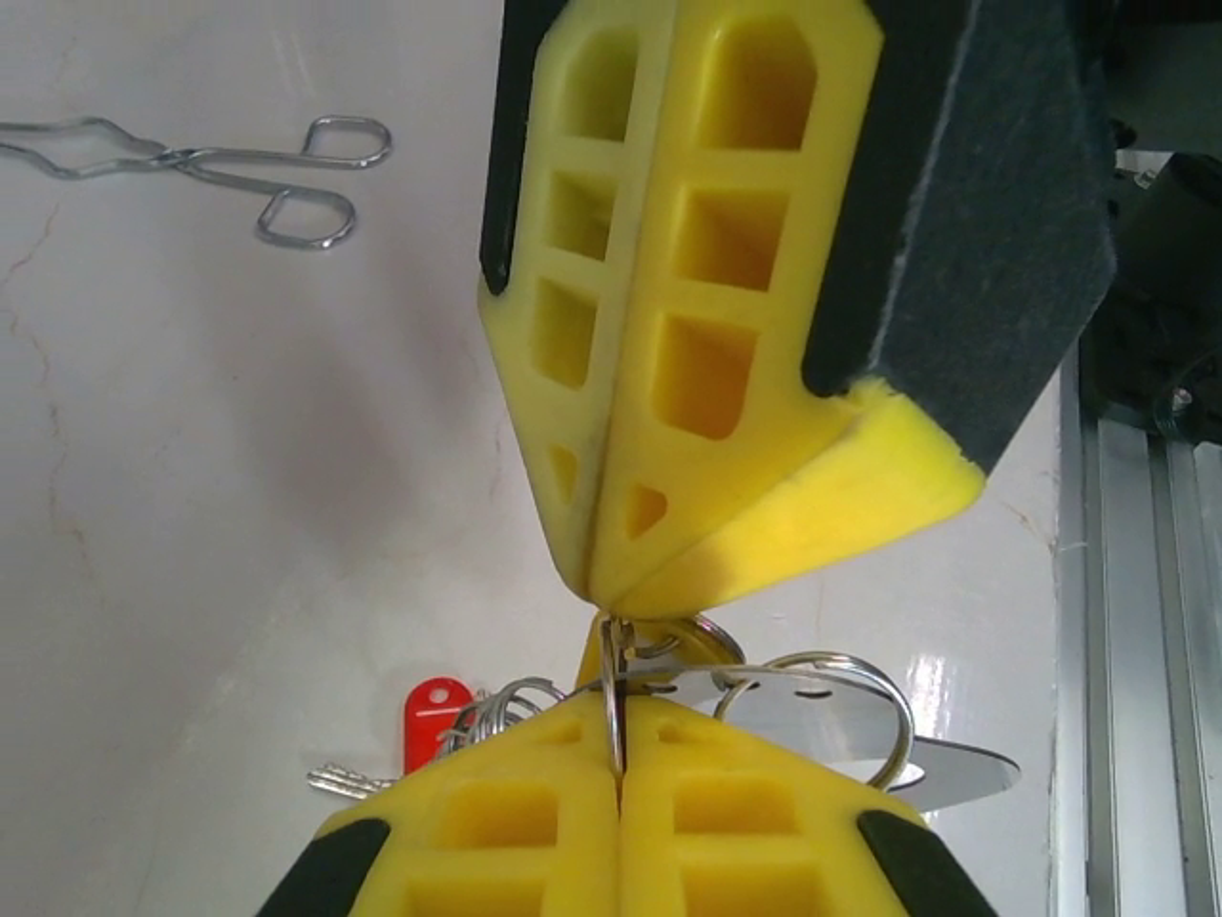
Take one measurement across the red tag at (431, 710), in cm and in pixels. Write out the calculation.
Real size ≈ 2.5 cm
Edge pixels: (405, 749), (453, 678)
Apparent size = √((453 − 405)² + (749 − 678)²) = 86 px
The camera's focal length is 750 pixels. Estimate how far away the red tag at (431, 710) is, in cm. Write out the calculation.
Depth = focal length × real size ÷ apparent size = 750 × 2.5 ÷ 86 = 21.8 cm
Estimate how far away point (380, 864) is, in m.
0.06
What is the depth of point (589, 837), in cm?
6.2
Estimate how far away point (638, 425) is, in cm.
7.0
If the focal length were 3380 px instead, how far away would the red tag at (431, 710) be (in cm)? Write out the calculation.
Depth = focal length × real size ÷ apparent size = 3380 × 2.5 ÷ 86 = 98.3 cm
